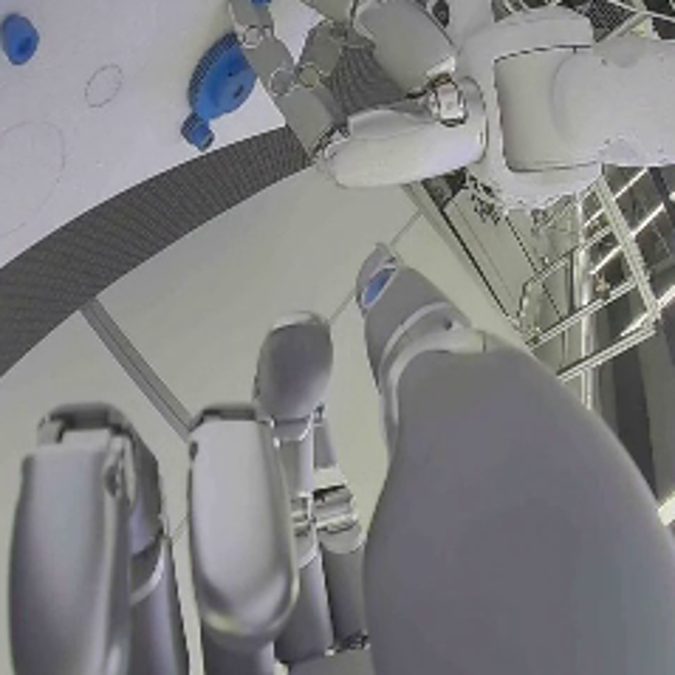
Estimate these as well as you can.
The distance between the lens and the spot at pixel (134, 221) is 12.9 inches.
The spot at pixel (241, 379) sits 46.6 inches from the camera.
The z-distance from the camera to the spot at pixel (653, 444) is 67.8 inches.
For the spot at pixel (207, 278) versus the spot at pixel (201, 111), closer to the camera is the spot at pixel (201, 111).
